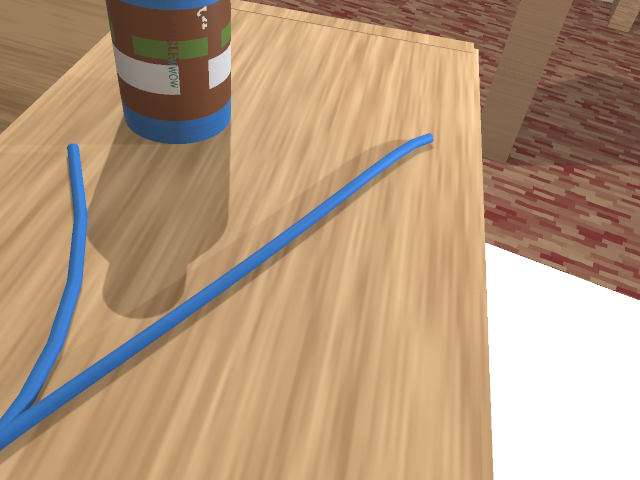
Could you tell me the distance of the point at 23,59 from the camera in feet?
1.795

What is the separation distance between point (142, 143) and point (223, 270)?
4.10 inches

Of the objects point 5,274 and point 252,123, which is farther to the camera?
point 252,123

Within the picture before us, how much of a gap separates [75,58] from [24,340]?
38.8cm

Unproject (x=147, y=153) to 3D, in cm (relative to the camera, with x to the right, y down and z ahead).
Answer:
(-9.3, -4.7, 30.7)

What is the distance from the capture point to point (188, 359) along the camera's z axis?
220 millimetres

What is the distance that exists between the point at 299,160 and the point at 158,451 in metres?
0.175

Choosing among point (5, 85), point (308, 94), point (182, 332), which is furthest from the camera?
point (5, 85)

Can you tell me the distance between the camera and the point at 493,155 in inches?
71.08

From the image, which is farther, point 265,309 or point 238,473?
point 265,309

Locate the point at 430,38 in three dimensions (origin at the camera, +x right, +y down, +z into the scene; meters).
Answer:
(0.086, -0.157, 0.445)

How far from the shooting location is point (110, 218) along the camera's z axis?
0.269m

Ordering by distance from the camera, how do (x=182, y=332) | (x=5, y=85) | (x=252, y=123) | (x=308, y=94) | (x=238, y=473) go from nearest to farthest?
(x=238, y=473) < (x=182, y=332) < (x=252, y=123) < (x=308, y=94) < (x=5, y=85)

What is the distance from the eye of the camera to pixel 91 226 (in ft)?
0.867

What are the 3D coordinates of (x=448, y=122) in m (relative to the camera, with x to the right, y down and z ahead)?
(0.081, -0.074, 0.361)

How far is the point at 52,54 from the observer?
532 mm

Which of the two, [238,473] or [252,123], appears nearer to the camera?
[238,473]

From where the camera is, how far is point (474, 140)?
35.0 cm

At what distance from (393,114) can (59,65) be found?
352 mm

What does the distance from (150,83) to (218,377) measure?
158 millimetres

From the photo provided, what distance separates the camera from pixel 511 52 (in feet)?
5.208

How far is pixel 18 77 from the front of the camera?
22.23 inches

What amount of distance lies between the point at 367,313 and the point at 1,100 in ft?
1.725
